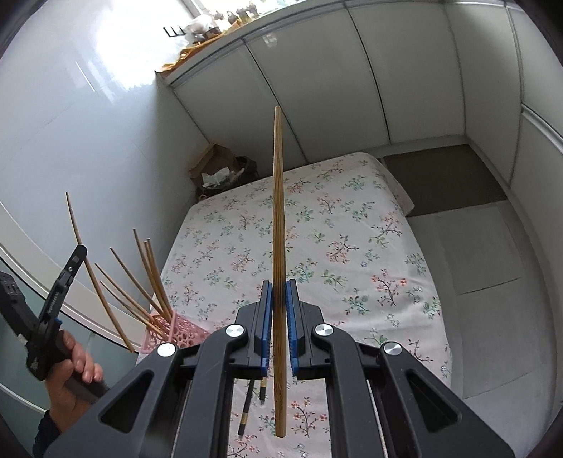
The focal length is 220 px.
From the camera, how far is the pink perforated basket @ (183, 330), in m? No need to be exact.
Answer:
The pink perforated basket @ (183, 330) sits about 0.30m away.
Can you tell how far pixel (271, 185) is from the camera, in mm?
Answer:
Somewhere near 560mm.
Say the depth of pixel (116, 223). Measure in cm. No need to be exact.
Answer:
Close to 53cm.
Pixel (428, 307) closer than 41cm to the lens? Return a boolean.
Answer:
true
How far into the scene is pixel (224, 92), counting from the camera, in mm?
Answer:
Looks like 770mm.
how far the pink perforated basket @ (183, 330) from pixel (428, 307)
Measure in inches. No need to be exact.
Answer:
Approximately 14in.
